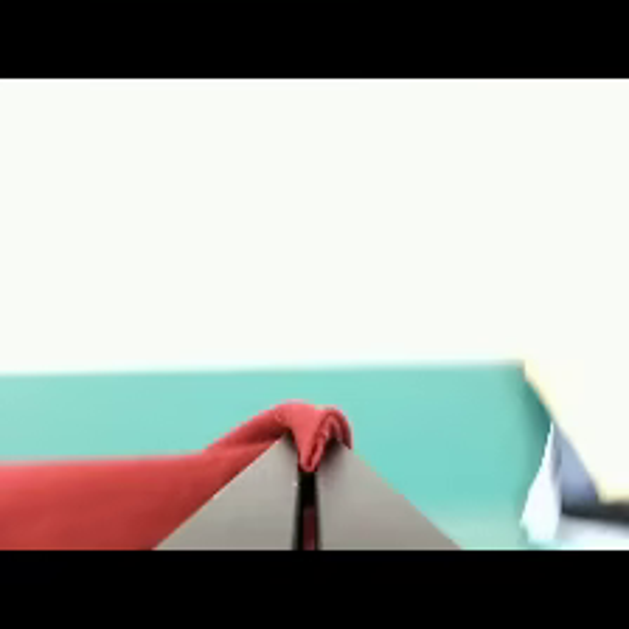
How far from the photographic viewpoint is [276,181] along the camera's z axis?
2.422 feet

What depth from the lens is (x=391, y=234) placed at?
2.508ft

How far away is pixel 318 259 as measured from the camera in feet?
2.551

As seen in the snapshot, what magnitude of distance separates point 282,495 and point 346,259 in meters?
0.671

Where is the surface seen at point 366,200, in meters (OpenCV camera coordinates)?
(0.109, -0.172, 0.748)

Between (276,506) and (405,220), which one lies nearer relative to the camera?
(276,506)

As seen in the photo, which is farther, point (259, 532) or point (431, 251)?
point (431, 251)

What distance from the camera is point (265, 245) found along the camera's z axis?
30.35 inches

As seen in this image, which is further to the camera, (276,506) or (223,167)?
(223,167)

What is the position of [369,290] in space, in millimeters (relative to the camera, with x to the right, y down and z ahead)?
(119, -72, 793)

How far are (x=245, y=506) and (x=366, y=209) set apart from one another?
2.204 ft

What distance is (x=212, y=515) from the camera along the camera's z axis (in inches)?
4.54

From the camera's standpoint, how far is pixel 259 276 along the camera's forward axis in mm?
787

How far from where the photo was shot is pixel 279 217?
2.481ft

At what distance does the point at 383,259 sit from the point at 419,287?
0.195 feet

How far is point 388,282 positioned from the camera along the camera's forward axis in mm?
788

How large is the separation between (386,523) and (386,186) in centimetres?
67.2

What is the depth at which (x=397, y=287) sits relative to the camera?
31.16 inches

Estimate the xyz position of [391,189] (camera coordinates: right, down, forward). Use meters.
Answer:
(0.137, -0.184, 0.742)

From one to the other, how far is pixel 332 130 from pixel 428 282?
8.50 inches

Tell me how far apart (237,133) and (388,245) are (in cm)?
22.0
